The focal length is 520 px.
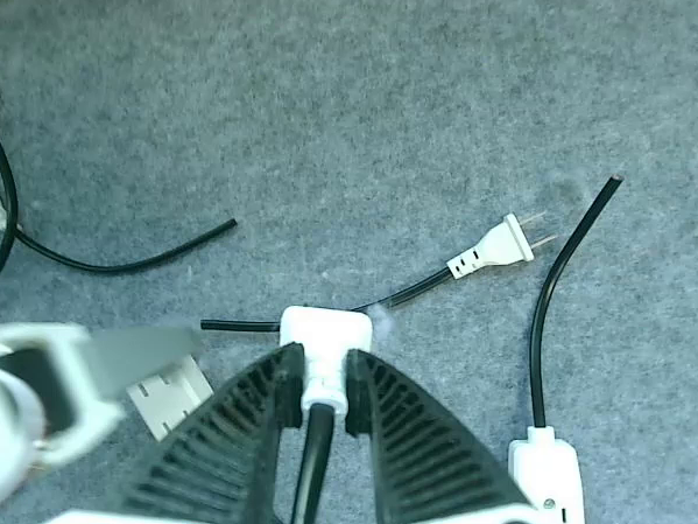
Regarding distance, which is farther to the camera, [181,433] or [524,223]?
[524,223]

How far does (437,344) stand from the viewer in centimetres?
25.4

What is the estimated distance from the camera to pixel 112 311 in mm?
279

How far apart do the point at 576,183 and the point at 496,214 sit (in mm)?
40

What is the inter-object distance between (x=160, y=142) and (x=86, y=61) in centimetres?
6.3

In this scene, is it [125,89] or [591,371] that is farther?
[125,89]

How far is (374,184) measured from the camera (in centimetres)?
26.3

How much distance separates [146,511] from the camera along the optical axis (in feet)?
0.261

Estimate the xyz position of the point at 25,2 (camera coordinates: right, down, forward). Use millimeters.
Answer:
(-181, -145, 298)

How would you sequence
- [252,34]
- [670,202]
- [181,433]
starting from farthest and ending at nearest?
[252,34]
[670,202]
[181,433]

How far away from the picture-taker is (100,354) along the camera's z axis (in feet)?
0.582

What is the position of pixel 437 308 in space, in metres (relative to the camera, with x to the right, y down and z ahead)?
(0.043, 0.023, 0.255)

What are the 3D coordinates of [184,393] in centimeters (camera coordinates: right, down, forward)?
(-7.7, 6.2, 24.9)

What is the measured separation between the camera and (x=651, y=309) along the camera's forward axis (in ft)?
0.795

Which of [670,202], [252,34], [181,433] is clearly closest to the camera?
[181,433]

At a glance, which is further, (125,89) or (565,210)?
(125,89)

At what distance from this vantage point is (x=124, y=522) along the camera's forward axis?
7.4cm

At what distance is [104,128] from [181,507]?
0.255m

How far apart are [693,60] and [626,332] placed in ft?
0.435

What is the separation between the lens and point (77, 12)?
29.3 centimetres

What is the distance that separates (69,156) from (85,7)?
83mm

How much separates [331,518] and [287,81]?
0.220m

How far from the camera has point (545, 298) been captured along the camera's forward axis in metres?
0.246
